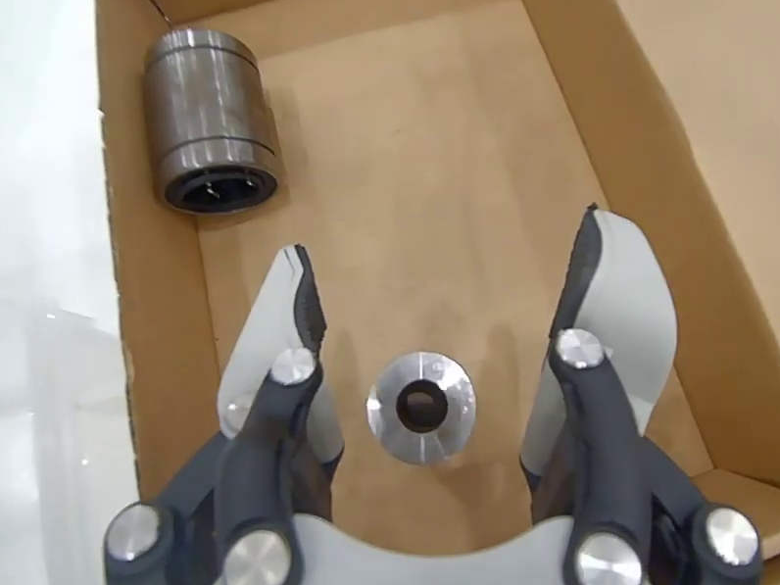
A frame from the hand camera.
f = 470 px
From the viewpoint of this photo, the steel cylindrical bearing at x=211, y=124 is 0.193 metres away.
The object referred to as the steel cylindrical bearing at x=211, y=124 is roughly 0.083 metres long.
